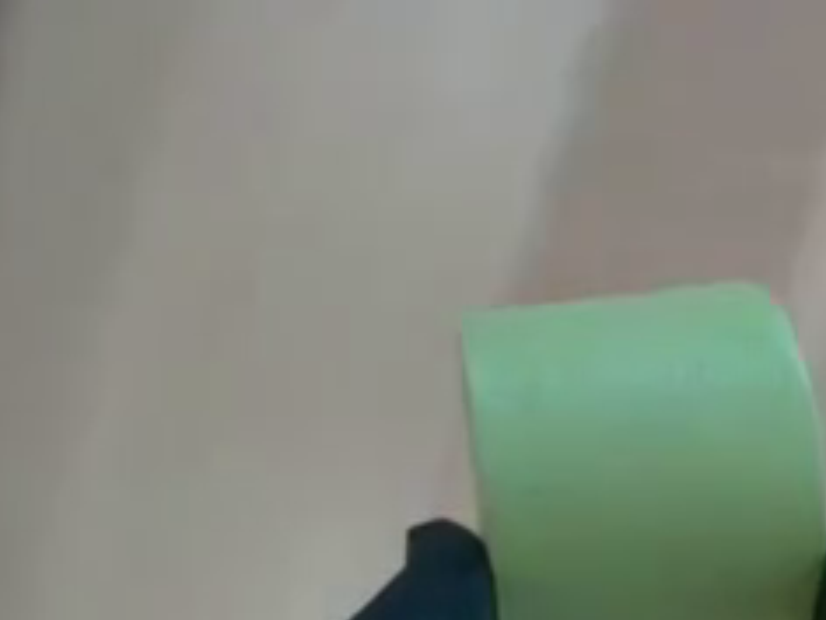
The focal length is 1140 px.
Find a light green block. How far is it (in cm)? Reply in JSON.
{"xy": [642, 422], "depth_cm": 9.8}
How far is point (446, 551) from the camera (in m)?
0.097
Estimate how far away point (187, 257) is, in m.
0.193
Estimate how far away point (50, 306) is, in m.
0.191
